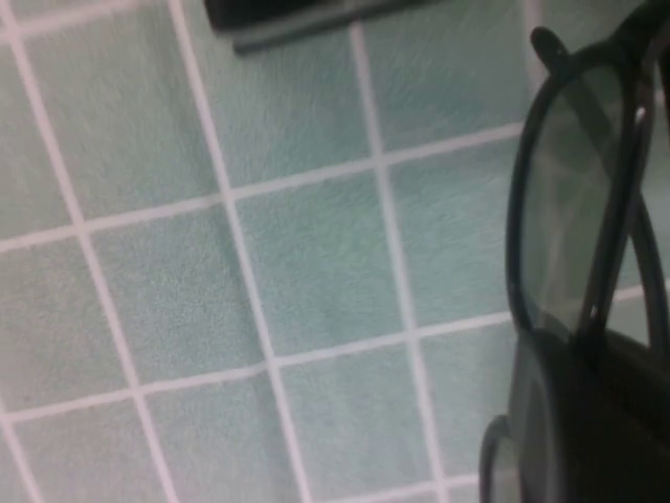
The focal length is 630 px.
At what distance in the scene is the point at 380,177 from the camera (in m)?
0.156

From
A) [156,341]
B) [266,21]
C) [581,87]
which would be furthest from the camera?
[156,341]

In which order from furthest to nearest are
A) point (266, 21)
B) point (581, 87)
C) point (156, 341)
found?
1. point (156, 341)
2. point (581, 87)
3. point (266, 21)

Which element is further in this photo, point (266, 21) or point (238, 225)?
point (238, 225)

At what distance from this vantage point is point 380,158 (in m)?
0.155

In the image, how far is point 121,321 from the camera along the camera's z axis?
6.62 inches

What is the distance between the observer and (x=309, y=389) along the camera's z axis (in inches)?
6.82

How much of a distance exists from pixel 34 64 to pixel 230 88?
0.151ft

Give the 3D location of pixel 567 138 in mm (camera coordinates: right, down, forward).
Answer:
(58, -29, 152)

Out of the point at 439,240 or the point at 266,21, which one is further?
the point at 439,240

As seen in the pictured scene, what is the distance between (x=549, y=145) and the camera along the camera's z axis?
15.4 cm

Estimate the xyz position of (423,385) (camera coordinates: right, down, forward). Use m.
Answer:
(0.027, 0.035, 0.172)

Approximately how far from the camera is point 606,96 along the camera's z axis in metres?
0.148

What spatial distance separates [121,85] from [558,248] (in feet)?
0.374

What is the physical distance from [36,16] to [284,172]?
6.6 cm

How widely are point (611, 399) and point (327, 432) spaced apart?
11.2cm

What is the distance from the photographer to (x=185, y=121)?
0.152 meters

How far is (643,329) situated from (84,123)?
151 mm

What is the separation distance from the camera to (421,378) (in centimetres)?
17.2

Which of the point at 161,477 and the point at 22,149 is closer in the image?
the point at 22,149

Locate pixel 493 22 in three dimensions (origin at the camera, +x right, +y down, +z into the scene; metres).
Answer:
(0.038, -0.054, 0.145)

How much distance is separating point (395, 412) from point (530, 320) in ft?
0.145

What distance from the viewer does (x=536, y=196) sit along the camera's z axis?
0.157 metres
